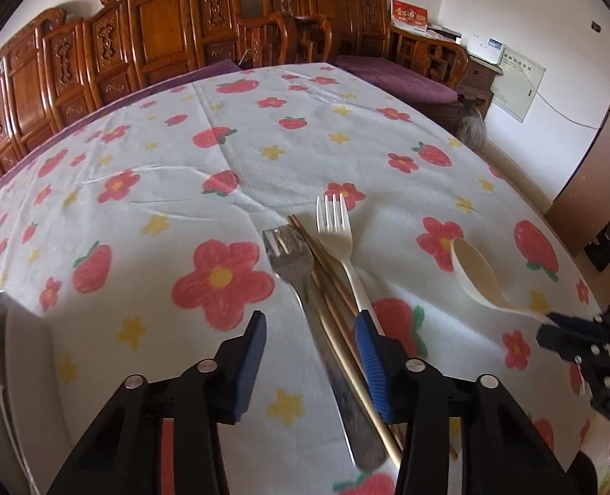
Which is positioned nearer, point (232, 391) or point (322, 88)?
point (232, 391)

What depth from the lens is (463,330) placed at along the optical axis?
14.8cm

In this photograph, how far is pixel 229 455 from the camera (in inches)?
3.96

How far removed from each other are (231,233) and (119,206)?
0.436ft

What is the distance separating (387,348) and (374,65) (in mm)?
1139

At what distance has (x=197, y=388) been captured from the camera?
2.55 inches

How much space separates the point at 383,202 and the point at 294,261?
0.340 feet

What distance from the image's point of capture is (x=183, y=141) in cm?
26.9

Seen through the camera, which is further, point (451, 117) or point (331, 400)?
point (451, 117)

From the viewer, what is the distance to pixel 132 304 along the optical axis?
5.85 inches

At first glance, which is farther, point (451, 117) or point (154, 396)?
point (451, 117)

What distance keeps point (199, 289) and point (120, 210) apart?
0.13 m

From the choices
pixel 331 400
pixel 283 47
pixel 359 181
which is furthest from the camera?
pixel 283 47

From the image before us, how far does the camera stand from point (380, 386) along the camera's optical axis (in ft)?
0.24

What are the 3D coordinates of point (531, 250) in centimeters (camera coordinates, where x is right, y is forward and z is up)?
(24.4, 19.6, -0.2)

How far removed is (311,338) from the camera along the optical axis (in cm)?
14.5

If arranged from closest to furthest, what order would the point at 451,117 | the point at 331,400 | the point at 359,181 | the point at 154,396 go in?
the point at 154,396 < the point at 331,400 < the point at 359,181 < the point at 451,117

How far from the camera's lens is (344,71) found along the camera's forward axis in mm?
468

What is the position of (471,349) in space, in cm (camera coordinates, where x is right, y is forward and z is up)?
(11.5, 13.9, -7.0)

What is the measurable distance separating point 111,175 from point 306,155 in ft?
0.77

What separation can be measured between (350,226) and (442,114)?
38.96 inches

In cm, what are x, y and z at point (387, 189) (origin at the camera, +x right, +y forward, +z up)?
(7.7, 22.7, 5.5)

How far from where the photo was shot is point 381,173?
0.24 meters
